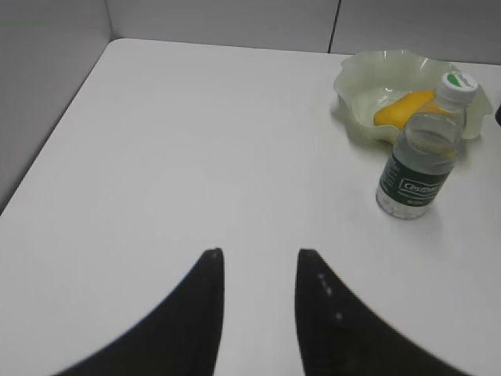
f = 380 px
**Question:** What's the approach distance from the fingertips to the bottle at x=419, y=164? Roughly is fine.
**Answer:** About 26 cm, forward only.

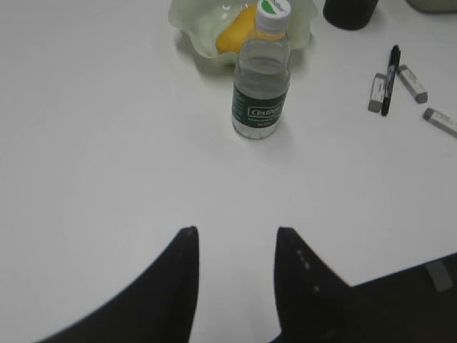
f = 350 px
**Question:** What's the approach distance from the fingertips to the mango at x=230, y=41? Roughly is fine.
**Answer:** About 41 cm, forward only.

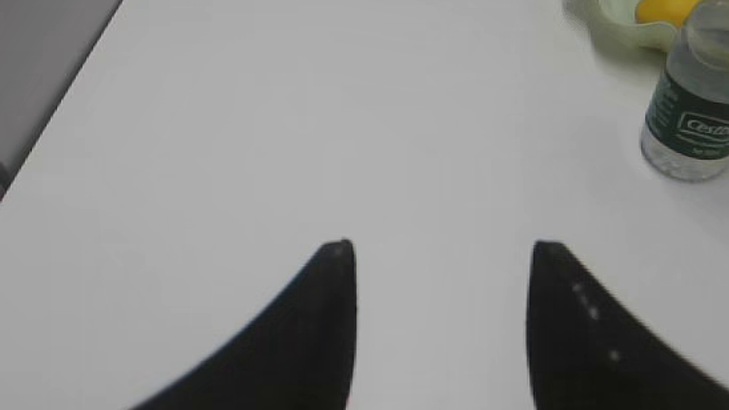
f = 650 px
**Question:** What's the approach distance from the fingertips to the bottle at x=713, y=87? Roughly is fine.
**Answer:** About 27 cm, forward only.

